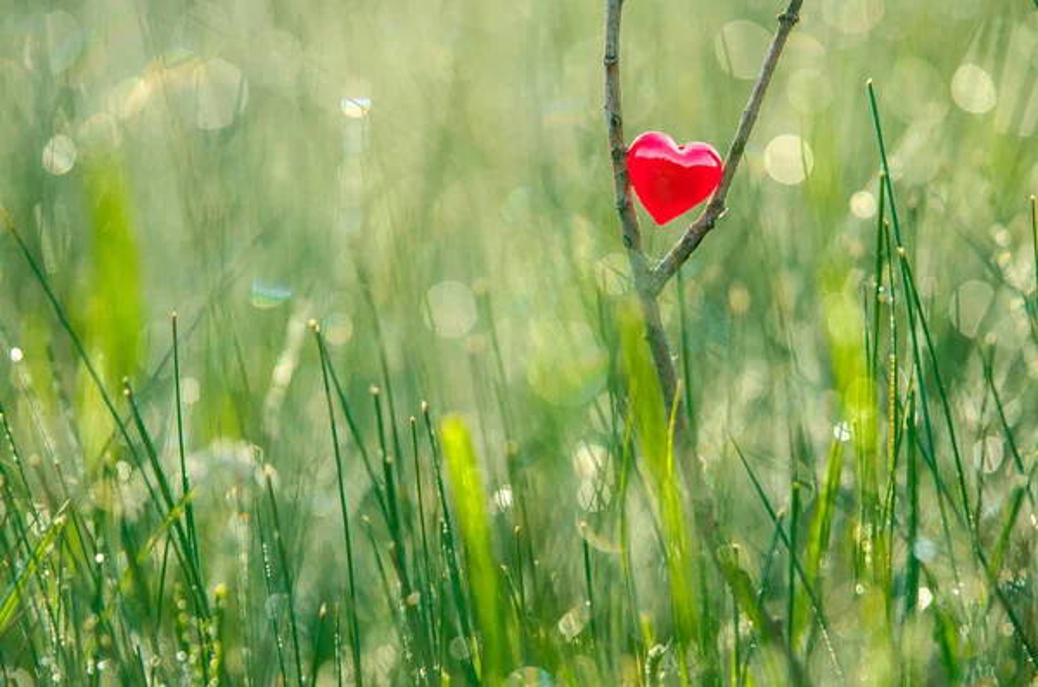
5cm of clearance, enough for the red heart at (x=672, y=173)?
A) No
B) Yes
B)
